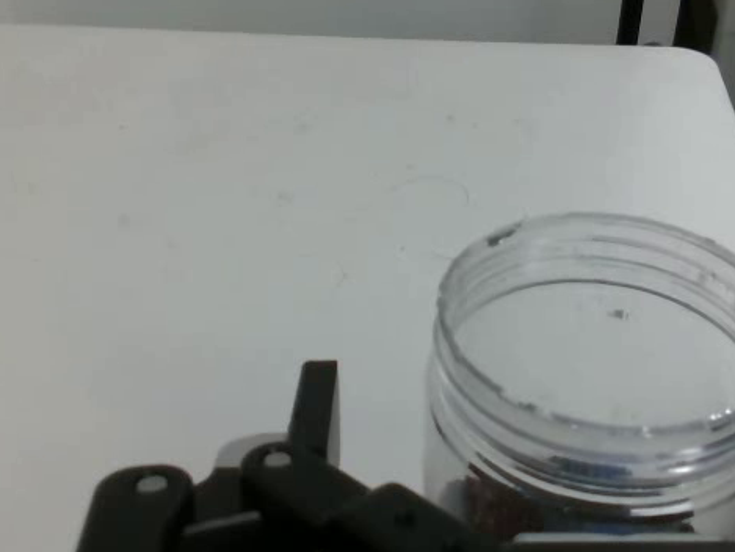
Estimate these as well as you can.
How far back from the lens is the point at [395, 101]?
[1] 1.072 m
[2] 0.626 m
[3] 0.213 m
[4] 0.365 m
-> [2]
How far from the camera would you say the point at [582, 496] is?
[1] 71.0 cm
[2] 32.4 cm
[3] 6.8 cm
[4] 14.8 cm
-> [4]
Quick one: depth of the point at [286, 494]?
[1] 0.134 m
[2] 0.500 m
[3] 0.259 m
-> [1]
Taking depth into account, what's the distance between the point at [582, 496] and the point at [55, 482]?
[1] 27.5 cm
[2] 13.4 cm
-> [1]
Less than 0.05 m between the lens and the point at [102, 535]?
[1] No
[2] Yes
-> [1]
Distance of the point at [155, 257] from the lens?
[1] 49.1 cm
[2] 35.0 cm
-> [1]
